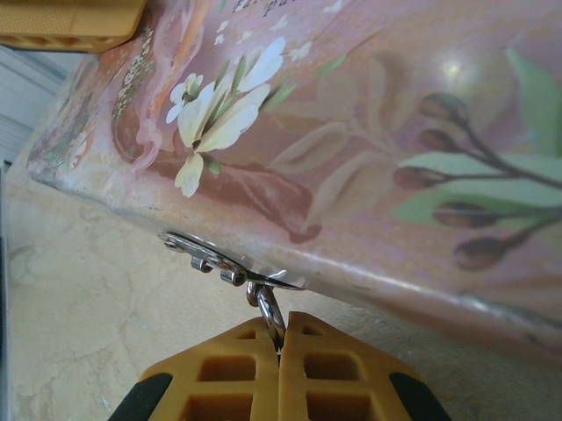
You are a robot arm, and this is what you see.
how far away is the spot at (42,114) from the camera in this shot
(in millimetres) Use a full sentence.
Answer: The spot at (42,114) is at a depth of 583 mm.
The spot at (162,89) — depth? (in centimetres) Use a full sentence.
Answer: From the lens, the spot at (162,89) is about 8.7 cm away.
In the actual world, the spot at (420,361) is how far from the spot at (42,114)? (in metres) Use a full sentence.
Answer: The spot at (42,114) lies at a distance from the spot at (420,361) of about 0.685 m.
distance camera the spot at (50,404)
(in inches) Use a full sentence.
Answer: The camera sees the spot at (50,404) at a depth of 8.9 in.
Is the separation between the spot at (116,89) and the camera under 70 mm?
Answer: no
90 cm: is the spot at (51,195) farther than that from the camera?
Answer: no
